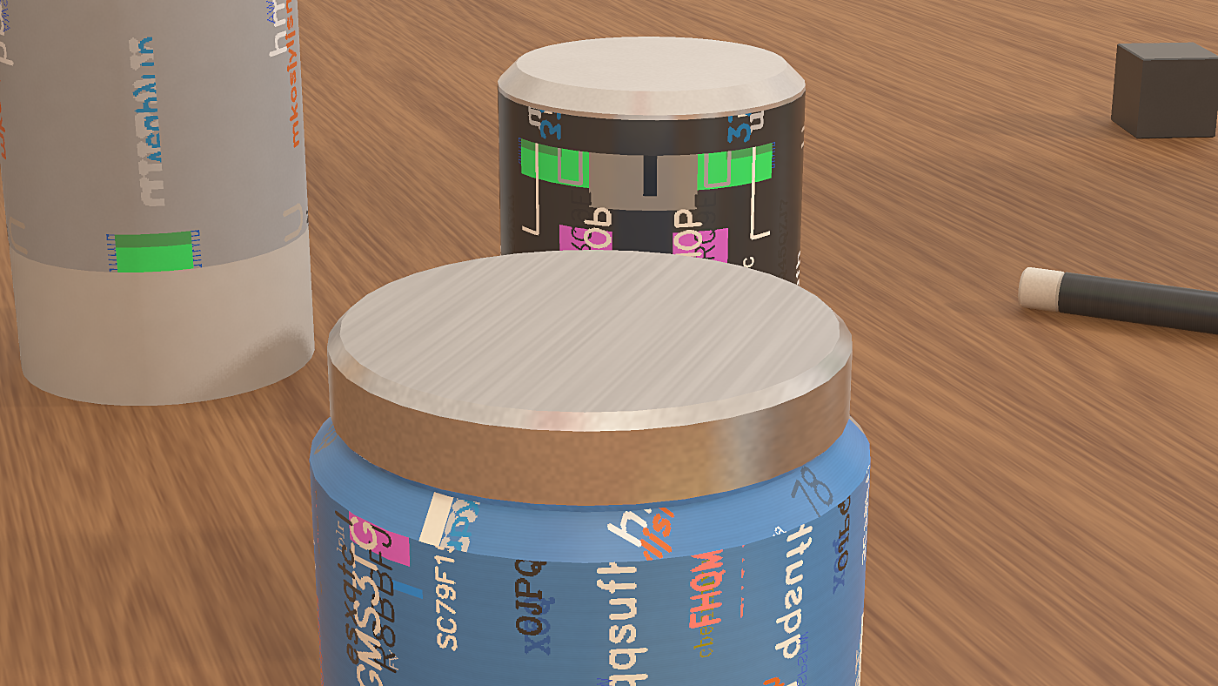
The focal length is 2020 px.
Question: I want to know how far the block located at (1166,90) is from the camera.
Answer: roughly 87.6 centimeters

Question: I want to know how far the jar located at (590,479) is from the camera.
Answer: roughly 27.6 centimeters

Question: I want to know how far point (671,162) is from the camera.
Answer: roughly 40.6 centimeters

